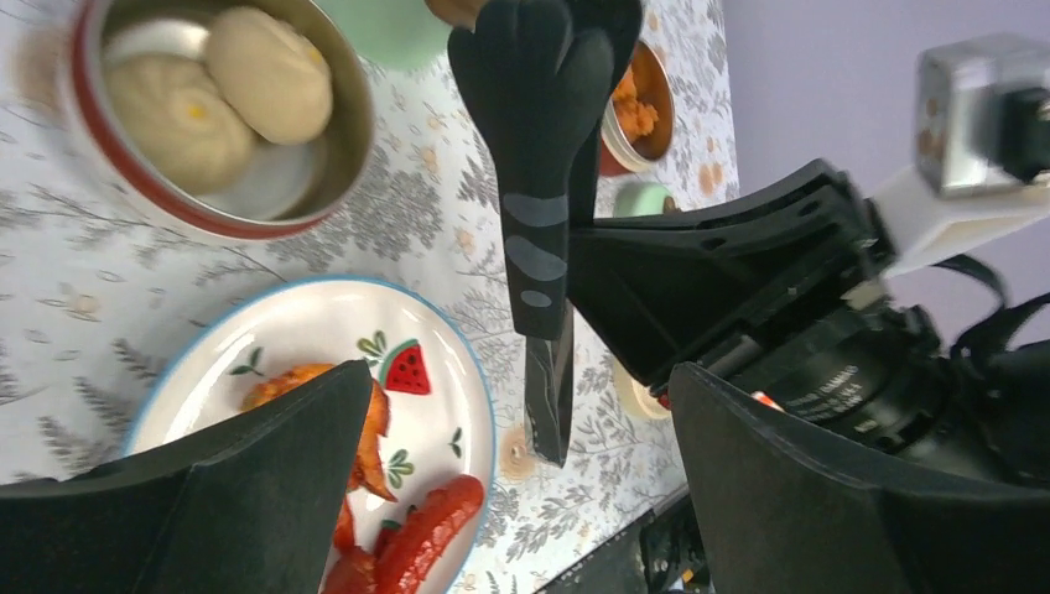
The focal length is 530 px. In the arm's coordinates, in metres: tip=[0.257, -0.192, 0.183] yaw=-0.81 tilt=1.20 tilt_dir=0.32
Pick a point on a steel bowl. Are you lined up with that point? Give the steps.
Steel bowl: at (296, 185)
Spot straight below the gripper: (270, 368)
Error right in the image: about 0.005 m
Error up in the image: about 0.094 m
Image right, in the arm's axes = (cos(yaw), sin(yaw)) = (cos(-0.81), sin(-0.81)) = (0.689, -0.724)
Image up, in the arm's axes = (-sin(yaw), cos(yaw)) = (0.724, 0.689)
Move = error right * image right + error up * image up = 0.005 * (0.689, -0.724) + 0.094 * (0.724, 0.689) = (0.072, 0.061) m
New position = tip + move = (0.257, -0.192) + (0.072, 0.061) = (0.329, -0.131) m
Distance to move = sqrt(0.072^2 + 0.061^2) = 0.094 m
Lined up (within 0.02 m)? 0.094 >= 0.02, so no
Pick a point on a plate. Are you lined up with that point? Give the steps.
Plate: at (329, 318)
Spot straight below the gripper: (270, 368)
Error right in the image: about 0.030 m
Error up in the image: about 0.027 m
Image right, in the arm's axes = (cos(yaw), sin(yaw)) = (cos(-0.81), sin(-0.81)) = (0.689, -0.724)
Image up, in the arm's axes = (-sin(yaw), cos(yaw)) = (0.724, 0.689)
Move = error right * image right + error up * image up = 0.030 * (0.689, -0.724) + 0.027 * (0.724, 0.689) = (0.040, -0.003) m
New position = tip + move = (0.257, -0.192) + (0.040, -0.003) = (0.297, -0.195) m
Distance to move = sqrt(0.040^2 + (-0.003)^2) = 0.040 m
Lined up (within 0.02 m)? 0.040 >= 0.02, so no
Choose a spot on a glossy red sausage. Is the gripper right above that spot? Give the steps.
Glossy red sausage: at (453, 501)
Spot straight below the gripper: (270, 368)
Error right in the image: about 0.101 m
Error up in the image: about -0.077 m
Image right, in the arm's axes = (cos(yaw), sin(yaw)) = (cos(-0.81), sin(-0.81)) = (0.689, -0.724)
Image up, in the arm's axes = (-sin(yaw), cos(yaw)) = (0.724, 0.689)
Move = error right * image right + error up * image up = 0.101 * (0.689, -0.724) + (-0.077) * (0.724, 0.689) = (0.014, -0.126) m
New position = tip + move = (0.257, -0.192) + (0.014, -0.126) = (0.271, -0.318) m
Distance to move = sqrt(0.014^2 + (-0.126)^2) = 0.127 m
Lined up (within 0.02 m)? 0.127 >= 0.02, so no
